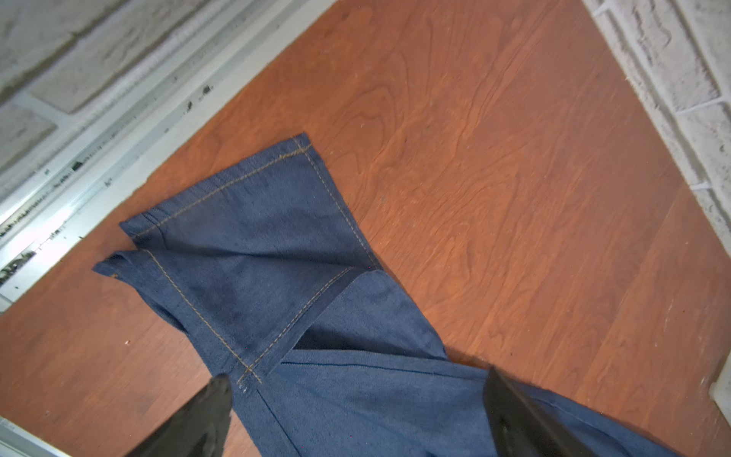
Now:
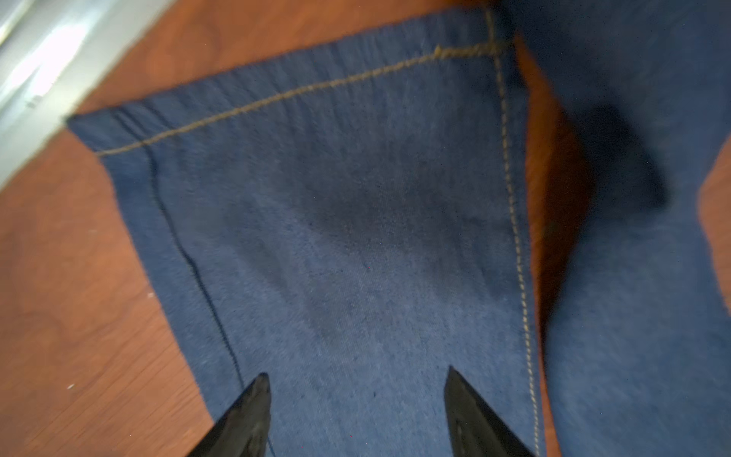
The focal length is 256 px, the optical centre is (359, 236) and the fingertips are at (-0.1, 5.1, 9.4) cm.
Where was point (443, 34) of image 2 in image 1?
[280, 150]
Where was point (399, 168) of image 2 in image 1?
[282, 203]
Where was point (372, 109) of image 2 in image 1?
[261, 183]
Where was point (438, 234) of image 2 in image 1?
[309, 227]
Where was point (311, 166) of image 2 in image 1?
[240, 213]
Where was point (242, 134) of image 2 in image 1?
[204, 208]
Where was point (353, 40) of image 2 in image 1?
[245, 160]
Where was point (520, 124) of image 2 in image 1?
[325, 173]
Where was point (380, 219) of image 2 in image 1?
[279, 228]
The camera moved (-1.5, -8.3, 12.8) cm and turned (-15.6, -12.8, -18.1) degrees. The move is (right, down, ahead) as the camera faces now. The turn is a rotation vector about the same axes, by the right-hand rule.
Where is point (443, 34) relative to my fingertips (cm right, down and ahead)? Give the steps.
In image 1: (280, 150)
Lens distortion: small, but non-square pixels can throw off triangulation
Depth ≈ 9.5 cm
Right of the camera ≈ 3.1 cm
Down from the camera ≈ -7.0 cm
Offset = (right, down, depth) − fingertips = (3.1, -7.0, 9.5) − (-0.1, 5.1, 9.4) = (3.2, -12.1, 0.1) cm
Between the fingers? no
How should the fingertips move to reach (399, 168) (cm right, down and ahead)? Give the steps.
In image 1: (282, 203)
Lens distortion: small
With the camera's turn undone = (282, 203) rotated by (15.6, 12.8, 18.1) degrees = (363, 116)
Disparity in y = 116 − 168 = -52 px
Pixels from centre = 116 − 236 = -120 px
Depth = (focal length × move down − pixels from centre × move ahead) / disparity = (256 × (-8.3) − (-120) × 12.8) / (-52) = (-2124.8 − (-1536)) / (-52) = -588.8 / (-52) = 11.3 cm
Right of the camera ≈ 1.8 cm
Down from the camera ≈ -2.8 cm
Offset = (right, down, depth) − fingertips = (1.8, -2.8, 11.3) − (-0.1, 5.1, 9.4) = (1.9, -7.9, 1.9) cm
Between the fingers? no
